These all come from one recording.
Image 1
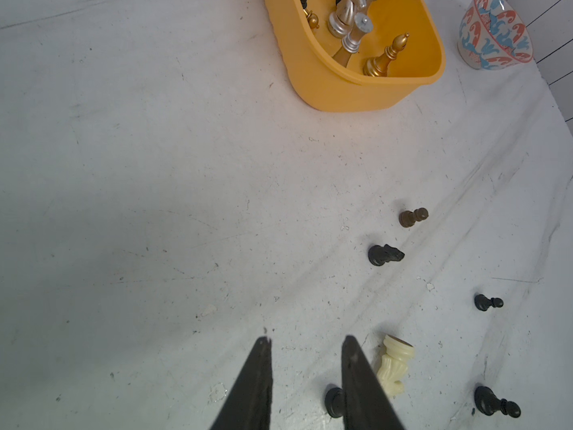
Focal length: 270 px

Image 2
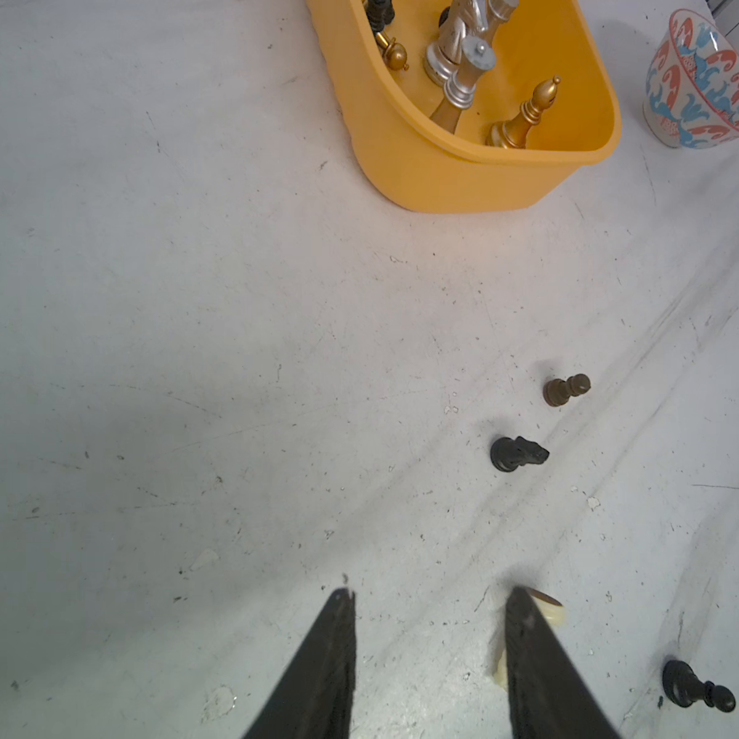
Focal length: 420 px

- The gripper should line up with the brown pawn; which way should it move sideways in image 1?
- right
